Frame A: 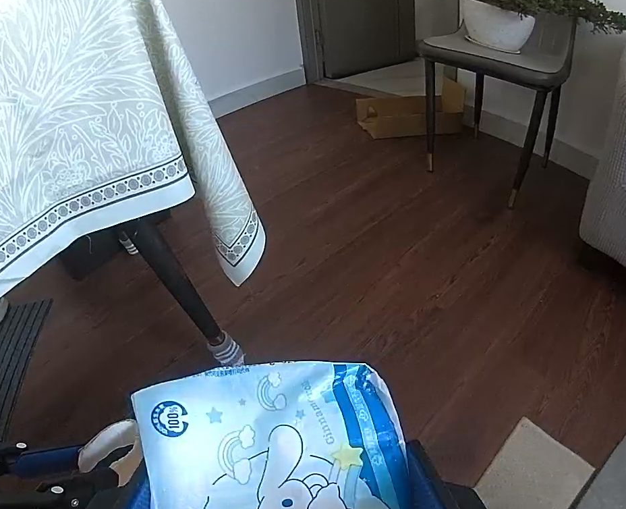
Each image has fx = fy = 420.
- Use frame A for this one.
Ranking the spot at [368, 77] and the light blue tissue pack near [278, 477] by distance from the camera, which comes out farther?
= spot at [368, 77]
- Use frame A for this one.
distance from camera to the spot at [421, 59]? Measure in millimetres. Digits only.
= 2528
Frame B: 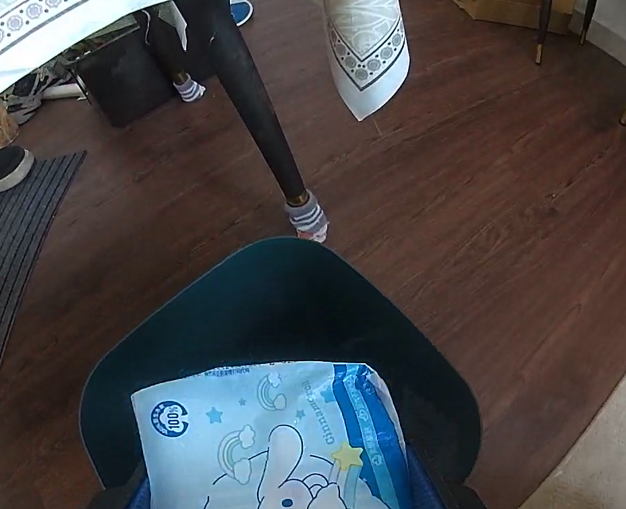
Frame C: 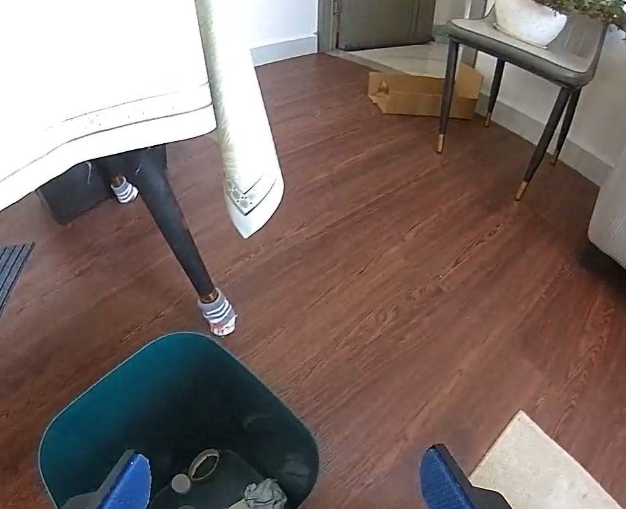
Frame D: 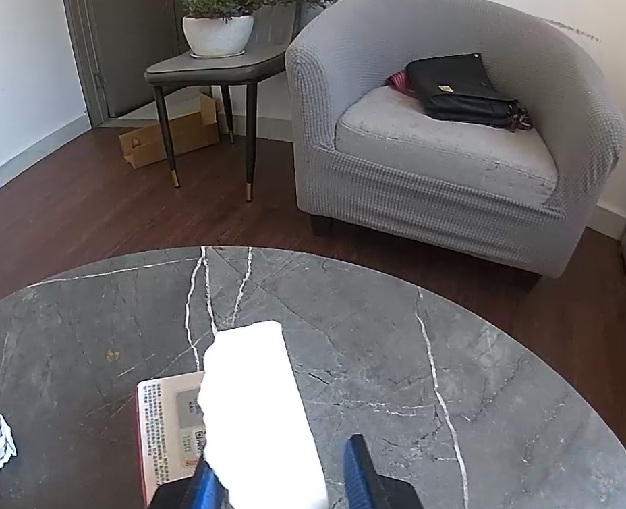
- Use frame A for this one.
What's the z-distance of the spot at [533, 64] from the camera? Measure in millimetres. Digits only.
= 938
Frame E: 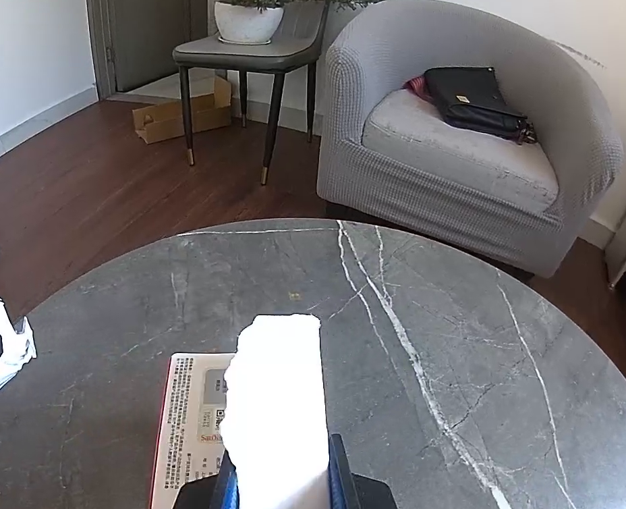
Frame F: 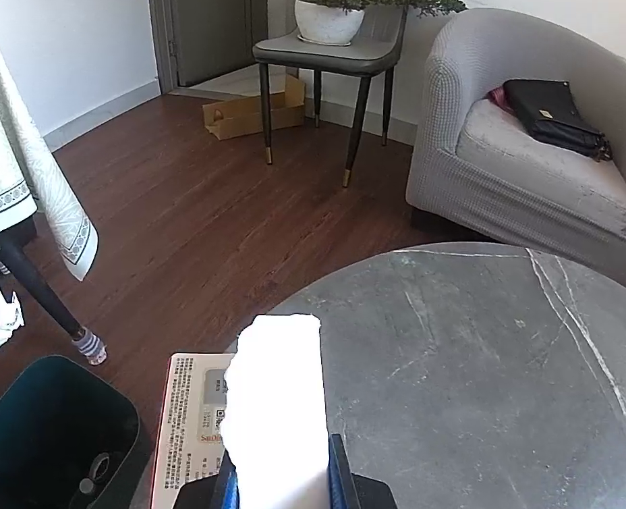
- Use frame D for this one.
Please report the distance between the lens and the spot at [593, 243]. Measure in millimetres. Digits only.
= 1216
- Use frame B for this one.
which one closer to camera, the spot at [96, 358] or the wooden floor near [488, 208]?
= spot at [96, 358]
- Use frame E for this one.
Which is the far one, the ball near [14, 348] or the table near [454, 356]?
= table
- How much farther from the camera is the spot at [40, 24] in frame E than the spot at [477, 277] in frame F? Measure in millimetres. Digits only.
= 1194
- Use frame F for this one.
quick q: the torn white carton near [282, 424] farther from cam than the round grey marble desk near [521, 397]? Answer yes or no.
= no
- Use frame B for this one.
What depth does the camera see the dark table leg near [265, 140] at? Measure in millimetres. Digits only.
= 488
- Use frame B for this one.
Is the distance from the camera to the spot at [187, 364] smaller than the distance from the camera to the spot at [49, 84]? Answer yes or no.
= yes
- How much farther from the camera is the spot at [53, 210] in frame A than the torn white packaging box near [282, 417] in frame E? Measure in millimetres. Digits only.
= 271
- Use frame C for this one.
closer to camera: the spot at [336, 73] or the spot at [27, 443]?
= spot at [27, 443]
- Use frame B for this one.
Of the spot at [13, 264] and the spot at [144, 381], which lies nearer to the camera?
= spot at [144, 381]
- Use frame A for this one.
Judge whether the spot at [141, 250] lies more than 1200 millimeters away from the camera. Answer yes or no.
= no
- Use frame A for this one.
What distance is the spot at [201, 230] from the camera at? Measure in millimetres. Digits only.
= 1155
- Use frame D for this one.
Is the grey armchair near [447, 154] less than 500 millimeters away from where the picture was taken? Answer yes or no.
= no
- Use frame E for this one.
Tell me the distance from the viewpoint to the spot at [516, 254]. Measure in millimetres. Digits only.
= 973
